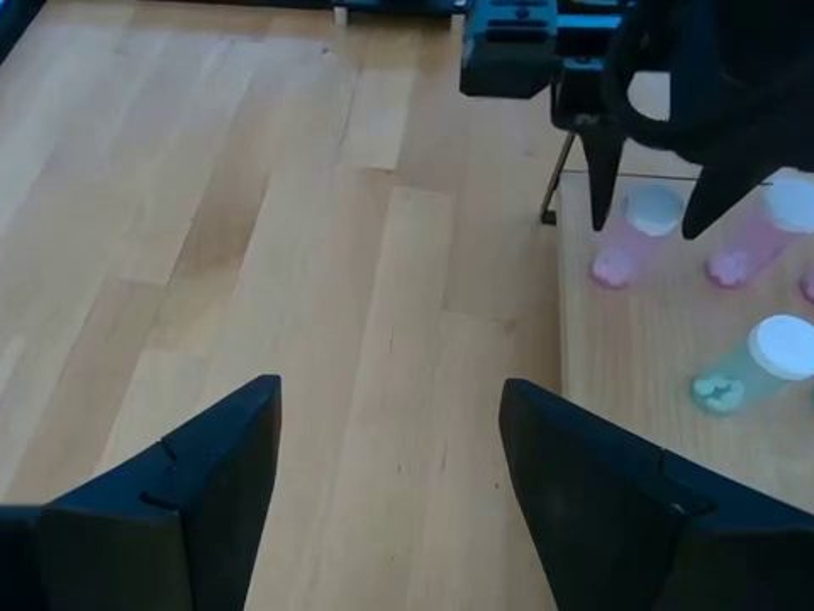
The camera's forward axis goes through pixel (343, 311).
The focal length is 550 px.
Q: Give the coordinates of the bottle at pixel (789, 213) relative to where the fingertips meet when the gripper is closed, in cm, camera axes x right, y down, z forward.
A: (19.5, -6.4, 14.0)
